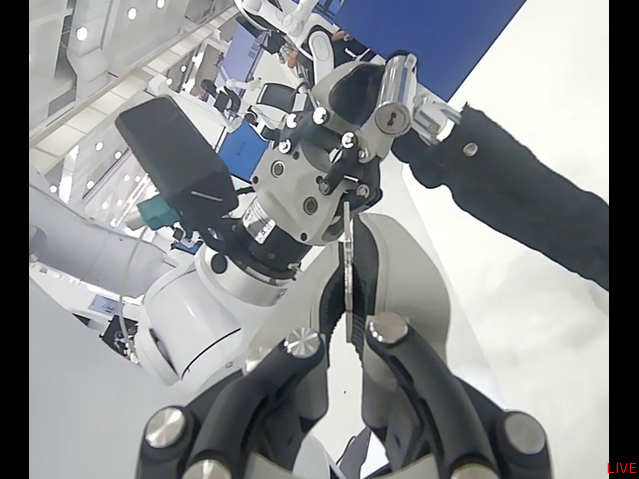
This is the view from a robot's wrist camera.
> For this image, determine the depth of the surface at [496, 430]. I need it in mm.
68 mm
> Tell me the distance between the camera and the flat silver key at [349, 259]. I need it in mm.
115 mm
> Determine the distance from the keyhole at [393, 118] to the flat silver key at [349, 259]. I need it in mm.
100 mm
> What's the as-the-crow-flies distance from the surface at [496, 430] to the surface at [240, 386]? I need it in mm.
51 mm
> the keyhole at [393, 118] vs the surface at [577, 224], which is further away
The surface at [577, 224]
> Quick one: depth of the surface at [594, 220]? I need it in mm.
214 mm
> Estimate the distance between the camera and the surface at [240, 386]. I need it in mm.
77 mm
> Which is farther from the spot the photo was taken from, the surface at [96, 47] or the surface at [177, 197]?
The surface at [96, 47]
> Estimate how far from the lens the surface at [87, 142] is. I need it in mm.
5054 mm
